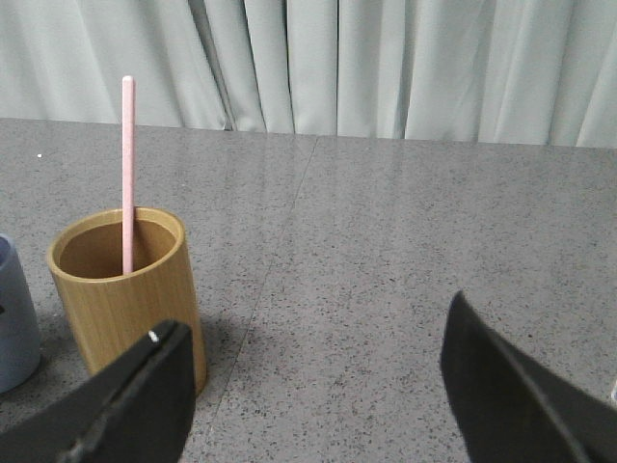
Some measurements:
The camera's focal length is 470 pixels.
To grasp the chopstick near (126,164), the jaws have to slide left.
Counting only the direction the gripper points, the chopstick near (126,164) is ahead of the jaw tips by 20.0 cm.
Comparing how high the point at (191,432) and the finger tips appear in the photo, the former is lower.
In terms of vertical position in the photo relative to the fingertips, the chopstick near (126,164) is further up.
